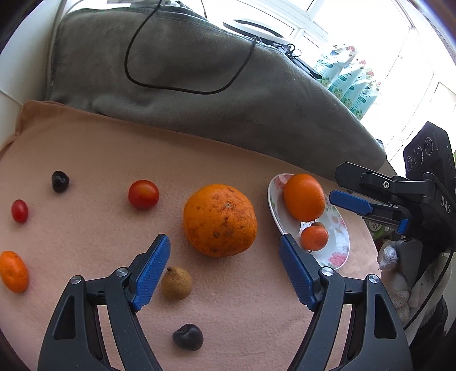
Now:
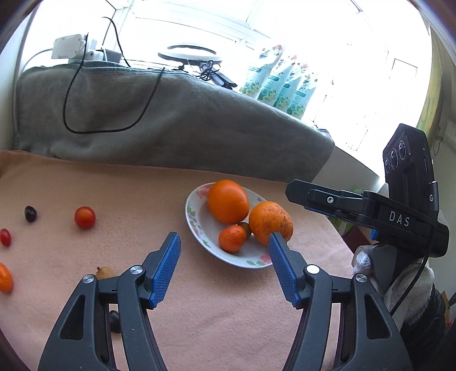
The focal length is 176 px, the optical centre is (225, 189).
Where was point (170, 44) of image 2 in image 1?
[233, 17]
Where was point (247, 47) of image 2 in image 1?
[305, 37]
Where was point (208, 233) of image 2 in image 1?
[285, 228]
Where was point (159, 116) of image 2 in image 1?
[247, 88]
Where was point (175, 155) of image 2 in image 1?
[252, 135]
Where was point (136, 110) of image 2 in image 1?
[221, 75]
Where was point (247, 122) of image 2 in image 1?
[328, 118]
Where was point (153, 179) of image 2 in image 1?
[223, 156]
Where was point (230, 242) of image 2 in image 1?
[311, 242]
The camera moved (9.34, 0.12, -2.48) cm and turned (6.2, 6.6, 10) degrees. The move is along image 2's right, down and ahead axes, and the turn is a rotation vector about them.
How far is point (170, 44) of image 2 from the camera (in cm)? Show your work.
Match in image 1: (233, 17)
Lens distortion: too large to triangulate
Depth by eye ≈ 47.8 cm
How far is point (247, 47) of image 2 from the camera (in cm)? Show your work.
Match in image 1: (305, 37)
Lens distortion: too large to triangulate
Depth by eye ≈ 82.4 cm
